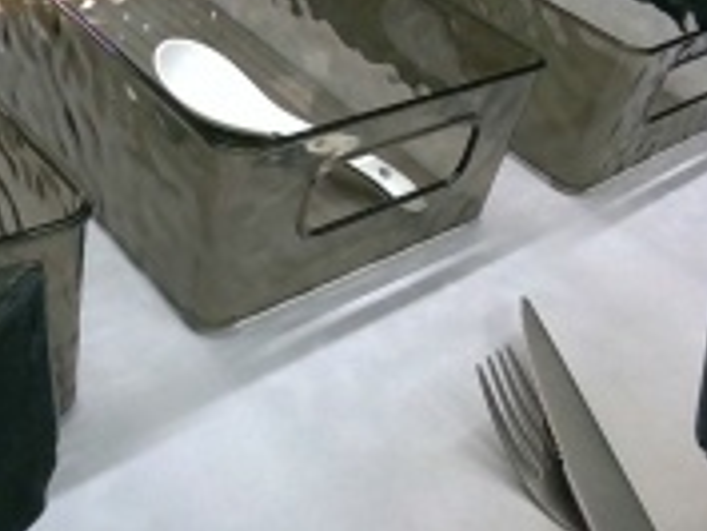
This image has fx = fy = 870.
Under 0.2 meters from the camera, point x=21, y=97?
no

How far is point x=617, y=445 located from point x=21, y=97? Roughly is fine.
26 centimeters

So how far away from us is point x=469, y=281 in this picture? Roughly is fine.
35 centimeters

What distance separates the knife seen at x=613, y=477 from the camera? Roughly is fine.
27 centimeters

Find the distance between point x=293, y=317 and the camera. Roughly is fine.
31 centimeters

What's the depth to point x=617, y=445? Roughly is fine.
30 centimeters

